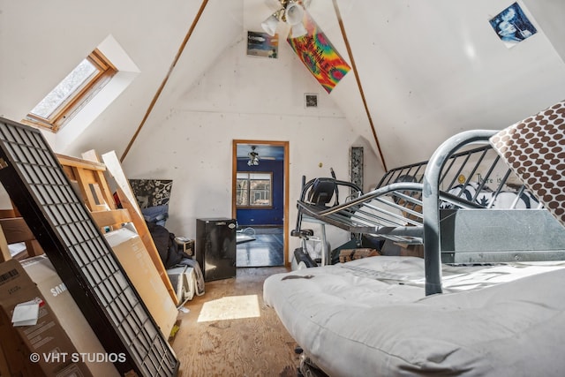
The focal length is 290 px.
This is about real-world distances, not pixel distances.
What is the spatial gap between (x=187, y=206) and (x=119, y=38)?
246 centimetres

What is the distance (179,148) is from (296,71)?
2156 mm

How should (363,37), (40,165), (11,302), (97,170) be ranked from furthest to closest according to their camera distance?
(363,37) > (97,170) > (40,165) > (11,302)

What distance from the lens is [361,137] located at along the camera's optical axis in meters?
4.78

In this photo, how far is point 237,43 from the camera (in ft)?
14.6

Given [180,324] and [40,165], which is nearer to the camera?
[40,165]

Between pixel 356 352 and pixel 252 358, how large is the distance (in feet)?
5.23

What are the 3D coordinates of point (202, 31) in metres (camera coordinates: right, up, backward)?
(-0.89, 1.75, -3.28)

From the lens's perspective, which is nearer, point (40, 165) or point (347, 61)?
point (40, 165)

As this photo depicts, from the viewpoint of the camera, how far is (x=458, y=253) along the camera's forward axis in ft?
2.43

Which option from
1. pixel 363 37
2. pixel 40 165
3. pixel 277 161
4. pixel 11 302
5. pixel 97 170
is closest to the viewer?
pixel 11 302

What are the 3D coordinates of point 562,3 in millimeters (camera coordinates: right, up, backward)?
(1635, 1076, -1718)

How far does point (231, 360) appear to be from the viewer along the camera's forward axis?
1816 mm

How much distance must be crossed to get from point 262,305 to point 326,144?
2.78 metres

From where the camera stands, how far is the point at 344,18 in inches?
127

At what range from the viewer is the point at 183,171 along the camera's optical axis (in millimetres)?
4305

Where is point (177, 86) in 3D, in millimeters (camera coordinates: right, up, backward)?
(-1370, 1330, -3826)

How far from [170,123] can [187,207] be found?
1.26 m

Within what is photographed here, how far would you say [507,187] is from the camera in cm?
286

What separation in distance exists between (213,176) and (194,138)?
62 cm

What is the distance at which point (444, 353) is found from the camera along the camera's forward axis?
1.23 ft

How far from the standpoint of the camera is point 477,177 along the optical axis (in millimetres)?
3221

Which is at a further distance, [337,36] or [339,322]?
[337,36]
